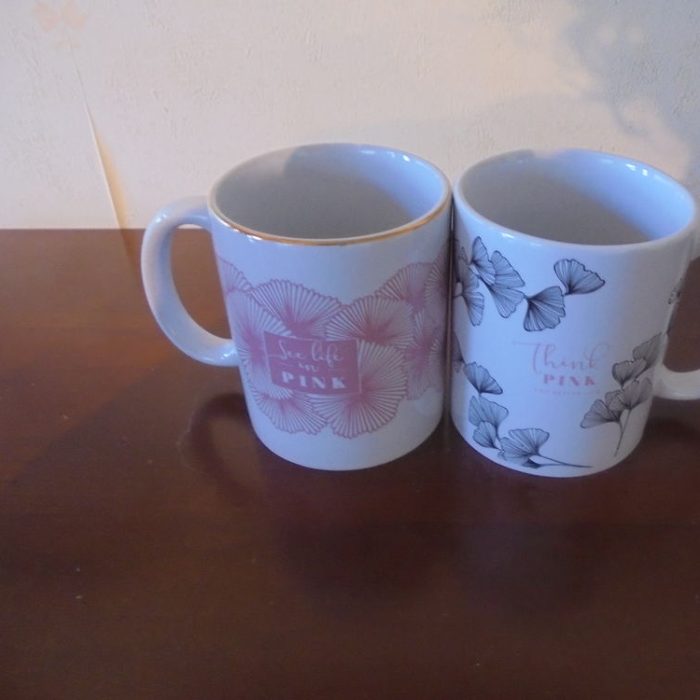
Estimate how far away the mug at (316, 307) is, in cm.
26.7
